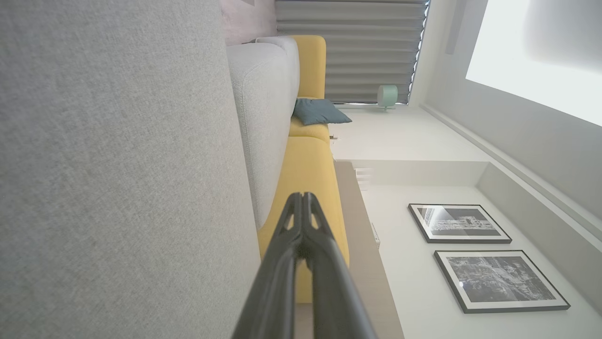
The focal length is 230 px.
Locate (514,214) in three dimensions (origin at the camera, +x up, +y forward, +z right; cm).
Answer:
(-28.3, 178.6, 172.1)

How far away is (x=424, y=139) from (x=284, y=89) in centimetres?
198.3

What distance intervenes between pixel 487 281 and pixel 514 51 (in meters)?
2.140

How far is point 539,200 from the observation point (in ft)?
5.234

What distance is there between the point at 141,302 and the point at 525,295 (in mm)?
1851

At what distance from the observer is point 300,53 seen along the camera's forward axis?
2.653m

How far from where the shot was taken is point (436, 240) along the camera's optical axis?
1609 millimetres

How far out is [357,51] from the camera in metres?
3.385

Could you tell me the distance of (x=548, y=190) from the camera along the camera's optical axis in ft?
5.287

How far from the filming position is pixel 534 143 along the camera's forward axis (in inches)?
74.03

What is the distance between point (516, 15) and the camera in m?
2.002

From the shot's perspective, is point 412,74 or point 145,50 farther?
point 412,74

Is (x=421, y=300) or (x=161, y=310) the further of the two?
(x=421, y=300)

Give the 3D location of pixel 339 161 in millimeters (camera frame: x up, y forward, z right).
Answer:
(170, 2109, 350)

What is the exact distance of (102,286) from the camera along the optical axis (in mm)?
142

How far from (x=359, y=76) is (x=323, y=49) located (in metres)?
1.070

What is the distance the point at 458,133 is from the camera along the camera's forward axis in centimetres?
270.5

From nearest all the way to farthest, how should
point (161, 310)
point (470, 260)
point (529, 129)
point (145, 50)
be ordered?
point (145, 50) < point (161, 310) < point (470, 260) < point (529, 129)

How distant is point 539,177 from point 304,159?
196.2cm

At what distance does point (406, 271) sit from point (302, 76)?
2332 mm

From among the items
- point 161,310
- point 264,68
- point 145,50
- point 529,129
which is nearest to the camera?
point 145,50

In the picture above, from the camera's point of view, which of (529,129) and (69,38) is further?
(529,129)

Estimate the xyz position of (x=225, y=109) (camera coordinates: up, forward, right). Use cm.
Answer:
(10.7, 34.8, -11.4)
